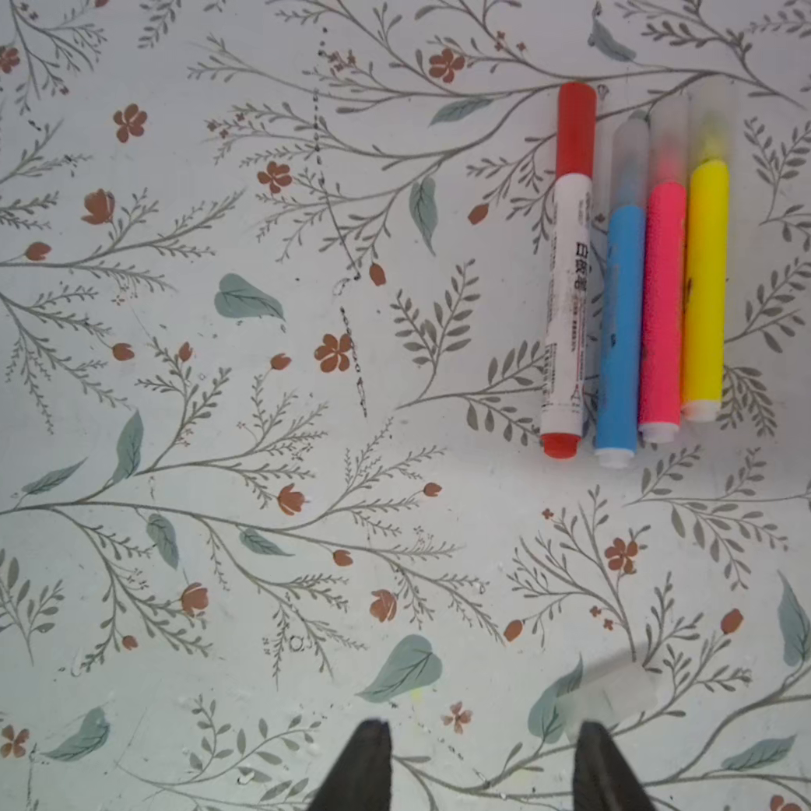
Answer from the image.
Is the gap between the gripper fingertips and the blue pen near x=630, y=141 larger than 17 centimeters, measured in a straight line? Return a boolean. true
Determine whether the gripper lies to the right or left of the red cap near x=577, y=95 in image coordinates. left
In this photo, is the pink pen near x=671, y=114 on the left or the right side of the gripper? right
